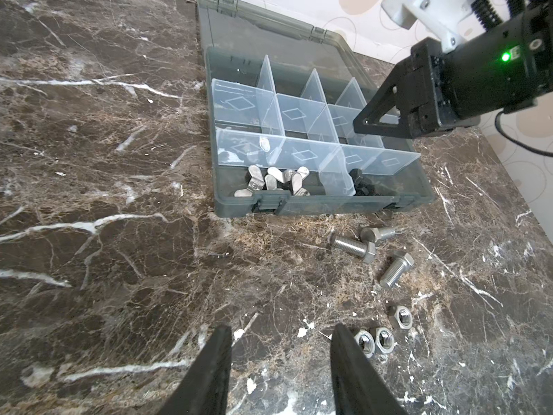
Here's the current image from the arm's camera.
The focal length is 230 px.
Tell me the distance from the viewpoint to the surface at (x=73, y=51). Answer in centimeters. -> 27.3cm
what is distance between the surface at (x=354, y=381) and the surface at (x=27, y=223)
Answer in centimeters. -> 26.1cm
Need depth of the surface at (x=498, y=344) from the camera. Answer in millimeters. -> 314mm
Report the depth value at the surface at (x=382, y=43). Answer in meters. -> 0.565m
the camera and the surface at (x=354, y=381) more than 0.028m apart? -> Yes
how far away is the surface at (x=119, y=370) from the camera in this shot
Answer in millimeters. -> 176mm
